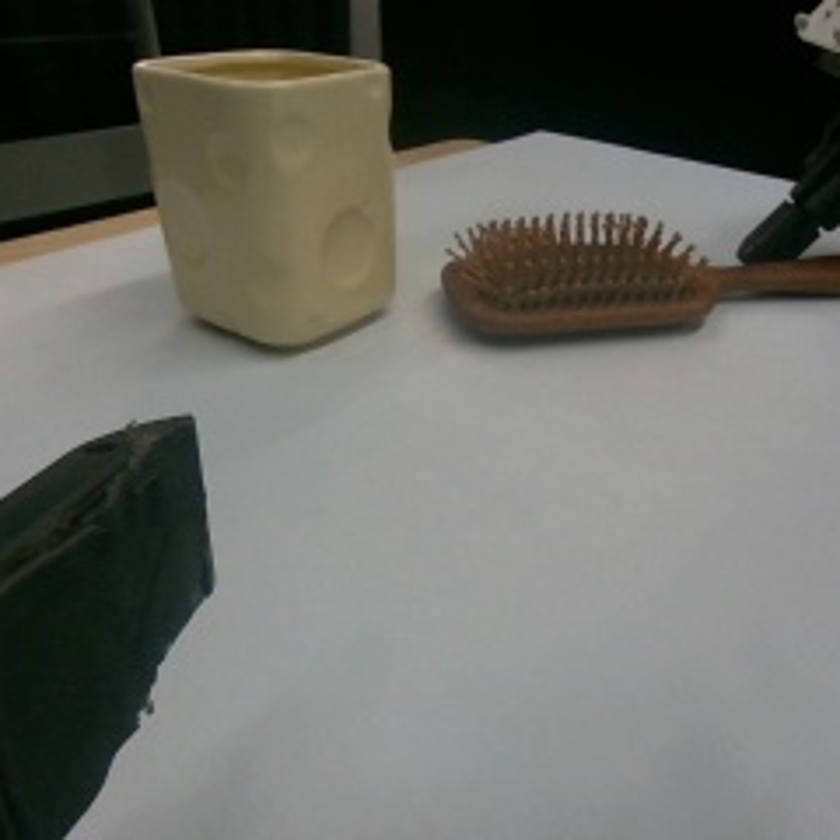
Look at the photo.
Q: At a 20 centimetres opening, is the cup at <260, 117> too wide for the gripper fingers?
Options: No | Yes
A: No
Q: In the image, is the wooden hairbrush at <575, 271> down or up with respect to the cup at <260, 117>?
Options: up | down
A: down
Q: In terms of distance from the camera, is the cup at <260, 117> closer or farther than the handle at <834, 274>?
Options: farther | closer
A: closer
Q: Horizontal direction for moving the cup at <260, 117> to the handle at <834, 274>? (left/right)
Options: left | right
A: right
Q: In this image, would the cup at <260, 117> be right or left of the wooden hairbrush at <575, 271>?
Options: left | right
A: left
